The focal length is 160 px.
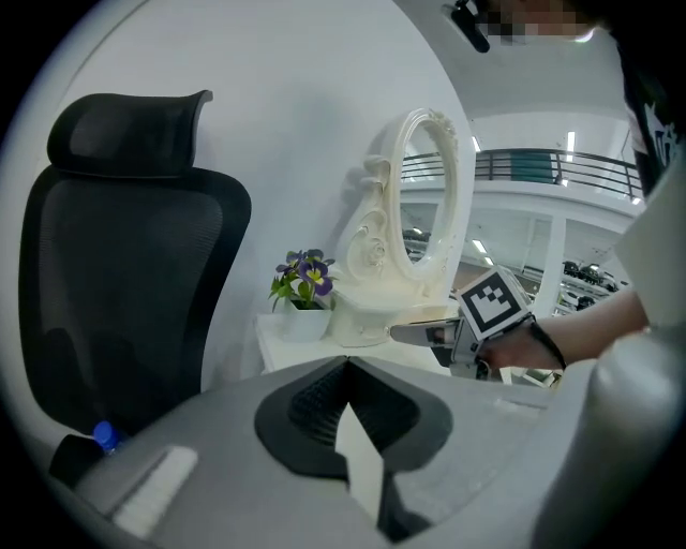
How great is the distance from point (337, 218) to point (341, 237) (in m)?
0.07

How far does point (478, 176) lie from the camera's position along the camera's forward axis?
2260mm

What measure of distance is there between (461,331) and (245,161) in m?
0.47

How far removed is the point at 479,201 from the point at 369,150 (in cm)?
313.9

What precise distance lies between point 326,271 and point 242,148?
31.6 cm

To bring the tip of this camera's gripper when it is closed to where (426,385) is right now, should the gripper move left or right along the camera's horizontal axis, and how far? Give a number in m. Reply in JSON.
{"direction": "right", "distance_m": 0.031}

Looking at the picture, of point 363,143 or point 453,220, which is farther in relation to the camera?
point 453,220

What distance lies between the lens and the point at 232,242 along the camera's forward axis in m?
0.20

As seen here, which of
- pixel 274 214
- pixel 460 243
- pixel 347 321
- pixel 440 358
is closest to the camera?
pixel 440 358

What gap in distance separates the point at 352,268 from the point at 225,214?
0.27m

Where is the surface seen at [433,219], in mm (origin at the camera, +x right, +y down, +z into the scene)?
(446, -279, 723)

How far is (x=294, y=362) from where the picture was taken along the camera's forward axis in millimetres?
208

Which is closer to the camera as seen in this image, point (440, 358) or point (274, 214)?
point (440, 358)

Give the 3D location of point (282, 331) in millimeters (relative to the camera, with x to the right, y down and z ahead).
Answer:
(-108, 100, 265)

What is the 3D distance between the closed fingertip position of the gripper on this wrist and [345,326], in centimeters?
16.8

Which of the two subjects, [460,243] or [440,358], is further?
[460,243]

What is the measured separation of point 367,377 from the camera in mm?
82

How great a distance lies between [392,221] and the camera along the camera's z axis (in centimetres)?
40.3

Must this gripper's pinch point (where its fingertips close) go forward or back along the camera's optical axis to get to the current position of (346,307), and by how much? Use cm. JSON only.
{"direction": "forward", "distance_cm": 15.9}

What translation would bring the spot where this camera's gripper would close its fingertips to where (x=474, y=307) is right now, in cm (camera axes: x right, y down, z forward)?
(14.1, -1.6, 4.4)

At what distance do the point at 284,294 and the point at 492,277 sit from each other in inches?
10.48

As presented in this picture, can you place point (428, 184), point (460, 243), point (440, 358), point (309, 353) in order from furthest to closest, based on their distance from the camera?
point (460, 243)
point (428, 184)
point (309, 353)
point (440, 358)

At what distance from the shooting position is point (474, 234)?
3.67m

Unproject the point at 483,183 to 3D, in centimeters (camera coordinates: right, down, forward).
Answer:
(233.0, -152.1, 197.7)

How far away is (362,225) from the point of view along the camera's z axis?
36.5cm

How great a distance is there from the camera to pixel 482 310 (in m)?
0.15

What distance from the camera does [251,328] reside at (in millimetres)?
357
